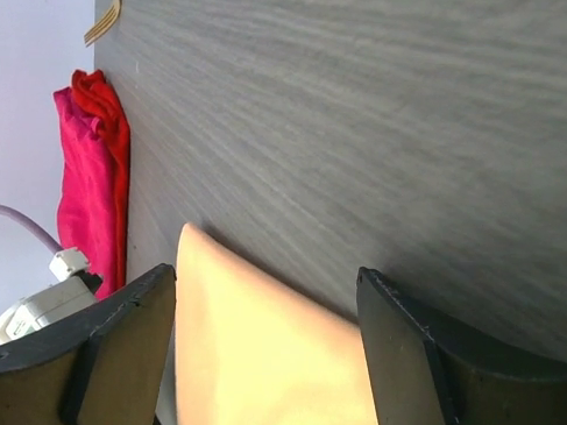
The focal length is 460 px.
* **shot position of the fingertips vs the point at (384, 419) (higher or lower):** higher
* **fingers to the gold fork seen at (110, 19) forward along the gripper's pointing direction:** 14.7 in
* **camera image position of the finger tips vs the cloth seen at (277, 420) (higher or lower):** higher
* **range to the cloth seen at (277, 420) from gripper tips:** 3.6 in
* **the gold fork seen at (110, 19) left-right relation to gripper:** left
